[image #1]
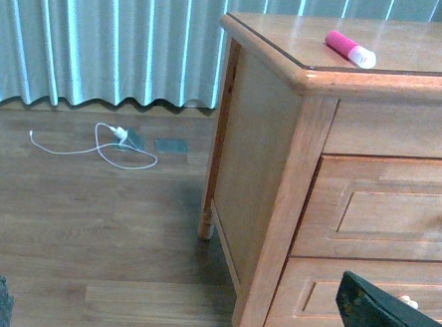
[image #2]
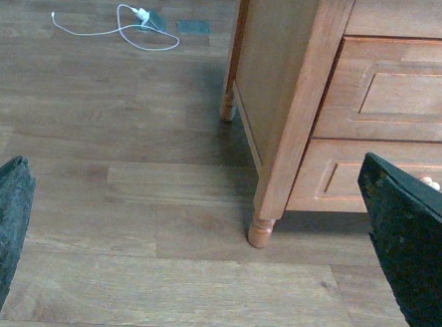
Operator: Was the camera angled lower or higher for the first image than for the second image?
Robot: higher
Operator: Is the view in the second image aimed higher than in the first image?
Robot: no
